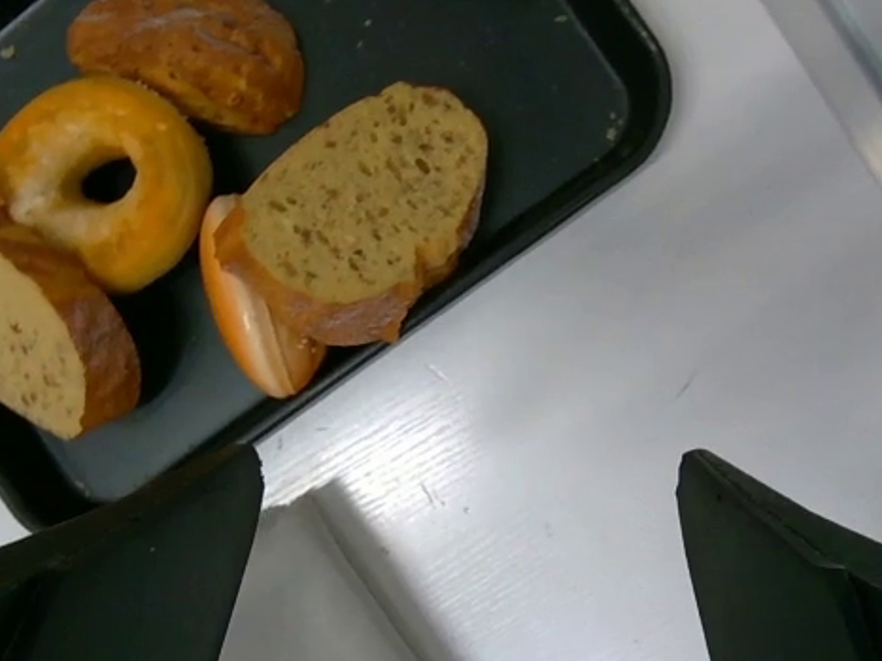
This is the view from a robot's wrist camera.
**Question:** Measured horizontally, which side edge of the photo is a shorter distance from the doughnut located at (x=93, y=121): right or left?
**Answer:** Left.

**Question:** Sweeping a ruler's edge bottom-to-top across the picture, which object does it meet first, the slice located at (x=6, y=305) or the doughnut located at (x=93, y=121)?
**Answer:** The slice.

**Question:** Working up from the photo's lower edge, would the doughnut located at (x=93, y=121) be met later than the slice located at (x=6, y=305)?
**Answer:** Yes.

